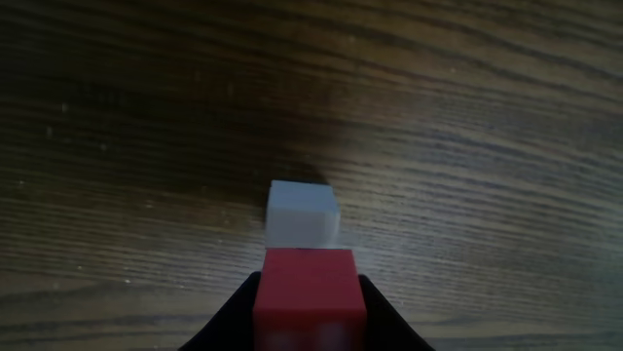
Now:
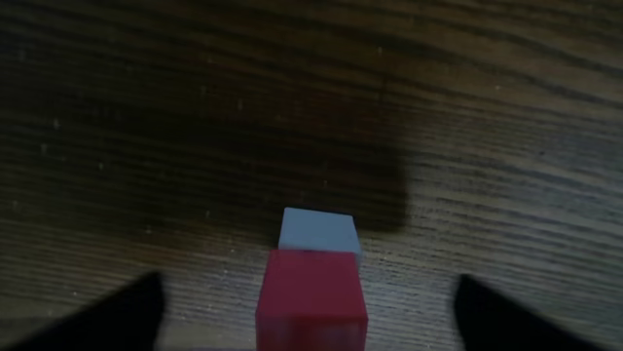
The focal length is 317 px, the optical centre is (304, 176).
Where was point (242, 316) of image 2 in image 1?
[239, 282]
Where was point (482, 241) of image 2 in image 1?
[445, 206]
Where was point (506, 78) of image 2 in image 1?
[460, 63]
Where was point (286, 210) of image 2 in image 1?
[273, 183]
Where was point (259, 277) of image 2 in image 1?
[252, 247]
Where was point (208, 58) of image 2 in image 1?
[202, 46]
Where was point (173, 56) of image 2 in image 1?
[170, 45]
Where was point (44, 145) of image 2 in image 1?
[50, 128]
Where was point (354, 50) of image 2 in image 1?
[330, 39]
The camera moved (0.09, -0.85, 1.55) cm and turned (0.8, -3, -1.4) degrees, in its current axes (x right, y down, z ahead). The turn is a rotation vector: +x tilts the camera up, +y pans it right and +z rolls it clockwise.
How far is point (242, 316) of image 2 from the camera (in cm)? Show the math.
Match in image 1: (239, 282)
Lens distortion: small
With the camera's turn undone = (239, 282) rotated by (-0.8, 3, 1.4) degrees = (253, 284)
Shift in y = 284 - 316 = -32 px
Pixels from centre = 284 - 176 = 108 px
Depth = (focal length * move down - pixels from centre * move ahead) / shift = (317 * (-0.85) - 108 * 1.55) / (-32) = (-269.45 - 167.4) / (-32) = -436.85 / (-32) = 13.7 cm
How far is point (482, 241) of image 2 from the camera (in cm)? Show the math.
Match in image 1: (445, 206)
Lens distortion: small
With the camera's turn undone = (445, 206) rotated by (-0.8, 3, 1.4) degrees = (465, 215)
Shift in y = 215 - 241 = -26 px
Pixels from centre = 215 - 176 = 39 px
Depth = (focal length * move down - pixels from centre * move ahead) / shift = (317 * (-0.85) - 39 * 1.55) / (-26) = (-269.45 - 60.45) / (-26) = -329.9 / (-26) = 12.7 cm
